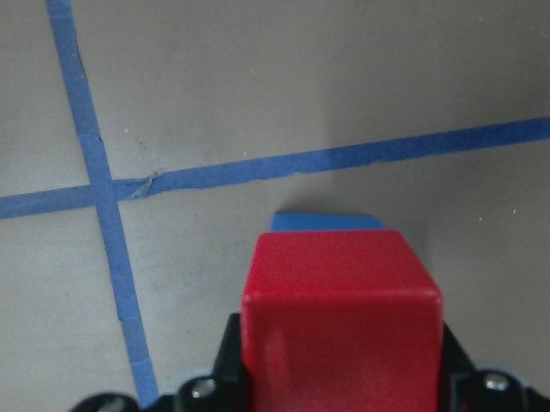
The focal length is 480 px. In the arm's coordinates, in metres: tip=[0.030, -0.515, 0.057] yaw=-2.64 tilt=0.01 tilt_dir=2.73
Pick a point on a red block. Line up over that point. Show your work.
Red block: pixel (342, 306)
Going straight down, the gripper lands at: (333, 337)
Error right in the picture ≈ 0.000 m
Error up in the picture ≈ 0.029 m
Picture right, in the arm's axes = (cos(yaw), sin(yaw)) = (cos(-2.64), sin(-2.64)) = (-0.877, -0.481)
Picture up, in the arm's axes = (-sin(yaw), cos(yaw)) = (0.481, -0.877)
Move = error right × picture right + error up × picture up = 0.000 × (-0.877, -0.481) + 0.029 × (0.481, -0.877) = (0.014, -0.025) m
New position = tip + move = (0.030, -0.515) + (0.014, -0.025) = (0.044, -0.540) m
Length of the move = √(0.014² + (-0.025)²) = 0.029 m
Already lined up (within 0.02 m)? 0.029 ≥ 0.02, so no
